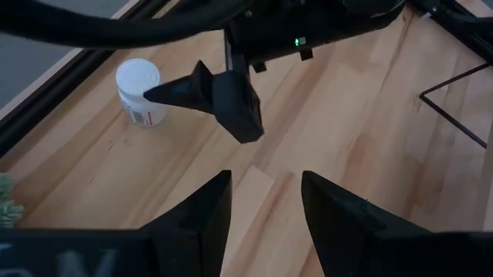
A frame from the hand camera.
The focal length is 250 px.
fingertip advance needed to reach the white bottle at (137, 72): 17.7 centimeters
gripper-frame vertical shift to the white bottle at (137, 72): up by 3.3 centimeters
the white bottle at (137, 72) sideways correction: left by 12.9 centimeters
